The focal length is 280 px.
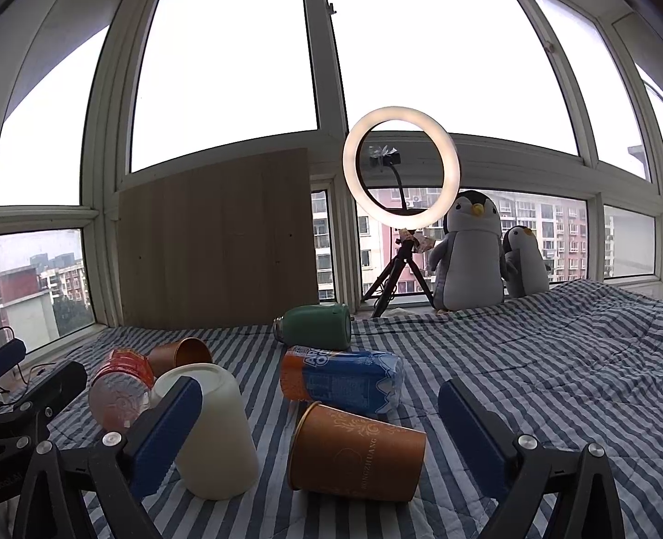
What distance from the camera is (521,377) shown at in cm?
28.4

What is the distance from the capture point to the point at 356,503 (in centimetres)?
15.1

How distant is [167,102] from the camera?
2.131 ft

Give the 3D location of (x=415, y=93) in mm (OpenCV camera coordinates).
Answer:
(238, -500, 665)

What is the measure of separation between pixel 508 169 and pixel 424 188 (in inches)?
10.98

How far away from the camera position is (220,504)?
0.147 metres

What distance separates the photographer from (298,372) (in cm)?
28.4

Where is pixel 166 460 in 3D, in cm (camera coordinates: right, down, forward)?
(-5.3, 6.1, 6.5)

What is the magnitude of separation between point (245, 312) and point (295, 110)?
52.4 centimetres

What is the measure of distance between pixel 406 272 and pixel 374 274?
0.100 metres

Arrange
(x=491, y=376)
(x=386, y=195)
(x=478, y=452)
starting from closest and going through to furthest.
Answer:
(x=478, y=452) → (x=491, y=376) → (x=386, y=195)

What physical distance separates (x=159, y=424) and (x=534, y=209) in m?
0.956

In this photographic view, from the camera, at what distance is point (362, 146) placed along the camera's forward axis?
60.4cm

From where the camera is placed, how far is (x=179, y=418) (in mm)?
81

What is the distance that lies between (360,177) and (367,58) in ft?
1.360

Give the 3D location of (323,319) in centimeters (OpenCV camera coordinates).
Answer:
(-1.2, 7.8, 44.0)

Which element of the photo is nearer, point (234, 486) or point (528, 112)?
point (234, 486)

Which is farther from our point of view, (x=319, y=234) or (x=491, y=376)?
(x=319, y=234)

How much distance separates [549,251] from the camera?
71.2cm

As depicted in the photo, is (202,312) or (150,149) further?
(150,149)

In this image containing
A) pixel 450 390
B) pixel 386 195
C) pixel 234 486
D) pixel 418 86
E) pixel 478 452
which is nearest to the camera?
pixel 478 452

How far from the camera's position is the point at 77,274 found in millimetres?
601

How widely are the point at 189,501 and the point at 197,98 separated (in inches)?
35.13
